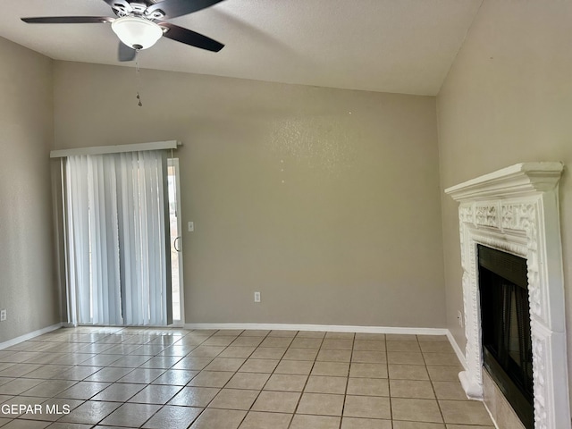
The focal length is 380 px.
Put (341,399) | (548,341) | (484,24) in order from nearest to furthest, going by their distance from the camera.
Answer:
(548,341)
(484,24)
(341,399)

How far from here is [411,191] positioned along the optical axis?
384 cm

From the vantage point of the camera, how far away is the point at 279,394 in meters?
2.66

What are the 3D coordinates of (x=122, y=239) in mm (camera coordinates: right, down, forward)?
(-1830, 286, 4316)

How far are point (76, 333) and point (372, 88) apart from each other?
13.5 ft

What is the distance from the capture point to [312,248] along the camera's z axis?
406cm

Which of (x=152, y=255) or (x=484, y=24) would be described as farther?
(x=152, y=255)

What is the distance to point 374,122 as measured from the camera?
3900 millimetres

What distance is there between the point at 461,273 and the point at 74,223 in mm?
4102

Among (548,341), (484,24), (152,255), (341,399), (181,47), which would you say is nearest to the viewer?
(548,341)

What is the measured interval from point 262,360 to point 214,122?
2514 mm

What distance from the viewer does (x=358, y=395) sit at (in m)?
2.61

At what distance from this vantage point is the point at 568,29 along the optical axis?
124 cm

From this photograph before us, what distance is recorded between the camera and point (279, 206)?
4.11m

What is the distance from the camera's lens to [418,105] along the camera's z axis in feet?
12.5

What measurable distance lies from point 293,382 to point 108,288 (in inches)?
101

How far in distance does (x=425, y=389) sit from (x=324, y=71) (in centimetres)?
272

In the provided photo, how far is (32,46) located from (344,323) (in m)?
4.44

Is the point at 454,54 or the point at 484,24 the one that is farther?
the point at 454,54

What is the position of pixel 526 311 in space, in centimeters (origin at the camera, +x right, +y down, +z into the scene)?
(106, 43, 169)

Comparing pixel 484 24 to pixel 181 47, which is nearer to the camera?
pixel 484 24

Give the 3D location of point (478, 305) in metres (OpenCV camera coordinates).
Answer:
(1.18, 0.56, 2.36)

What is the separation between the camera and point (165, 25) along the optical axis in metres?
2.36
